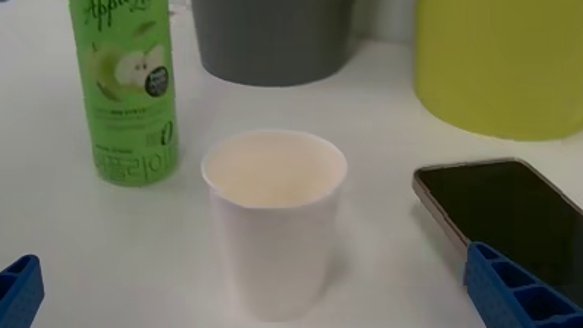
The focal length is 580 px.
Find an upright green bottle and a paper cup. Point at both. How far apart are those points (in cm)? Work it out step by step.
Upright green bottle: at (122, 54), depth ~ 36.3 cm
Paper cup: at (277, 221), depth ~ 25.9 cm
Offset across the image ~ 12.5 cm
Depth offset = 36.3 - 25.9 = 10.4 cm
Distance = sqrt(offset across the image**2 + depth offset**2) = sqrt(12.5**2 + 10.4**2) = 16.3 cm
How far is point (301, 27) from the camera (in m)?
0.537
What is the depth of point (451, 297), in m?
0.314
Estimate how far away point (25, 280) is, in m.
0.136
